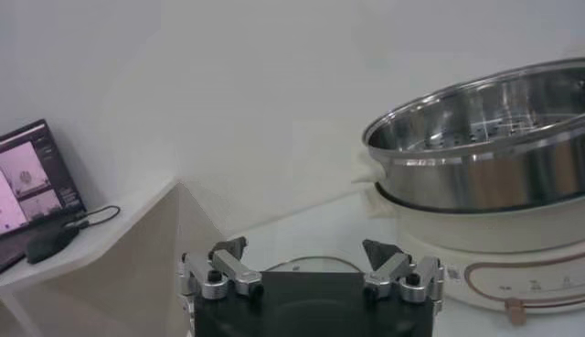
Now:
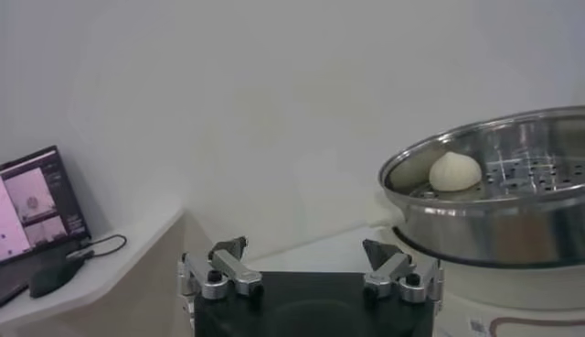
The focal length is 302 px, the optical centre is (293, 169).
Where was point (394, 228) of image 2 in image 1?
[376, 184]
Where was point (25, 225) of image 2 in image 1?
[20, 200]
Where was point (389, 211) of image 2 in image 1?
[372, 169]
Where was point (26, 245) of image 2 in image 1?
[23, 219]
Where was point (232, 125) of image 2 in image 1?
[221, 94]
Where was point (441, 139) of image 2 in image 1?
[425, 101]
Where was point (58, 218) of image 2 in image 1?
[52, 191]
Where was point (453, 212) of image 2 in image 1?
[433, 162]
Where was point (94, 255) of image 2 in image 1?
[89, 224]
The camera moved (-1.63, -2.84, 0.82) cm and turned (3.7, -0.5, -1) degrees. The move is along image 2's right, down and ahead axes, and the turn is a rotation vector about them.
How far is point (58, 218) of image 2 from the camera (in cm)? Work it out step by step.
Match in image 1: (52, 191)
Lens distortion: small
With the camera's turn undone = (52, 191) rotated by (-3.7, 0.5, 1) degrees = (54, 206)
Shift in y = 206 - 218 = -12 px
Pixels from centre = 206 - 169 = 37 px
Depth = (focal length * move down - pixels from centre * move ahead) / shift = (302 * (-2.84) - 37 * 0.82) / (-12) = (-857.68 - 30.34) / (-12) = -888.02 / (-12) = 74.0 cm
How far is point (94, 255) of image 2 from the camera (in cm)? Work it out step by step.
Match in image 1: (89, 224)
Lens distortion: small
With the camera's turn undone = (89, 224) rotated by (-3.7, 0.5, 1) degrees = (89, 240)
Shift in y = 240 - 255 = -15 px
Pixels from centre = 240 - 169 = 71 px
Depth = (focal length * move down - pixels from centre * move ahead) / shift = (302 * (-2.84) - 71 * 0.82) / (-15) = (-857.68 - 58.22) / (-15) = -915.9 / (-15) = 61.1 cm
